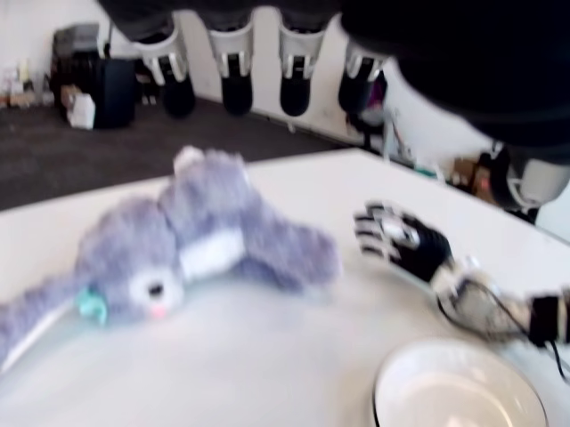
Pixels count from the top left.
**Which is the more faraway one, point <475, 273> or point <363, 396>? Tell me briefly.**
That would be point <475, 273>.

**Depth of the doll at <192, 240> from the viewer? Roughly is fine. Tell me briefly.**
Maybe 0.37 m.

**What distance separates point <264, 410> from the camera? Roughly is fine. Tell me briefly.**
0.28 m or so.

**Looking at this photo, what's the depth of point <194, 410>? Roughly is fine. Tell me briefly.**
Depth: 0.26 m.

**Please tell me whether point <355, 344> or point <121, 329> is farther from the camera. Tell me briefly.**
Point <355, 344> is more distant.

